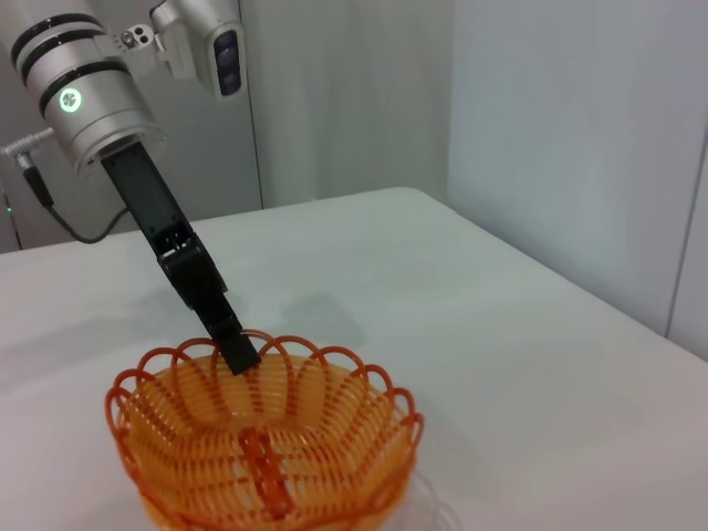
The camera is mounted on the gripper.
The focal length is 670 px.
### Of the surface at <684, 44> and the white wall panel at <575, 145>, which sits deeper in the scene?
The white wall panel at <575, 145>.

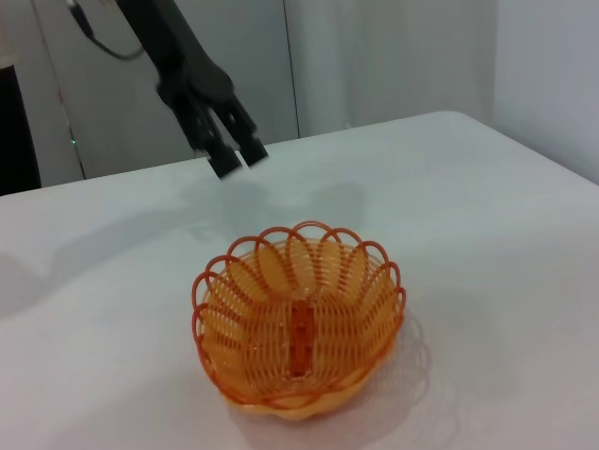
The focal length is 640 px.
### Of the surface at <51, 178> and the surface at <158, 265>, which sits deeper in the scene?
The surface at <51, 178>.

